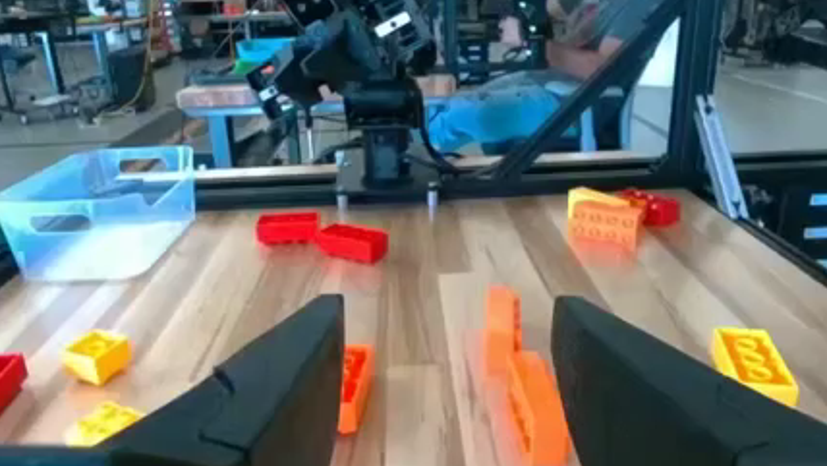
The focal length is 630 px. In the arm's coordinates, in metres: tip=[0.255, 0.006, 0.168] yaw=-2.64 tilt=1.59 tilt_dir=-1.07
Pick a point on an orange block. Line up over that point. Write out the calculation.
Orange block: pixel (538, 412)
Spot straight below the gripper: below the picture
Offset right in the picture ≈ 0.054 m
Offset up in the picture ≈ 0.190 m
Picture right, in the arm's axes = (cos(yaw), sin(yaw)) = (cos(-2.64), sin(-2.64)) = (-0.877, -0.481)
Picture up, in the arm's axes = (-sin(yaw), cos(yaw)) = (0.481, -0.877)
Move = offset right · picture right + offset up · picture up = 0.054 · (-0.877, -0.481) + 0.190 · (0.481, -0.877) = (0.044, -0.193) m
New position = tip + move = (0.255, 0.006) + (0.044, -0.193) = (0.299, -0.187) m
Distance to move = √(0.044² + (-0.193)²) = 0.198 m
Lined up before moving (within 0.02 m)? 0.198 ≥ 0.02, so no
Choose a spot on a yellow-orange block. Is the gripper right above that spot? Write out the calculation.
Yellow-orange block: pixel (748, 358)
Spot straight below the gripper: below the picture
Offset right in the picture ≈ 0.195 m
Offset up in the picture ≈ 0.242 m
Picture right, in the arm's axes = (cos(yaw), sin(yaw)) = (cos(-2.64), sin(-2.64)) = (-0.877, -0.481)
Picture up, in the arm's axes = (-sin(yaw), cos(yaw)) = (0.481, -0.877)
Move = offset right · picture right + offset up · picture up = 0.195 · (-0.877, -0.481) + 0.242 · (0.481, -0.877) = (-0.055, -0.306) m
New position = tip + move = (0.255, 0.006) + (-0.055, -0.306) = (0.200, -0.300) m
Distance to move = √((-0.055)² + (-0.306)²) = 0.311 m
Lined up (within 0.02 m)? 0.311 ≥ 0.02, so no
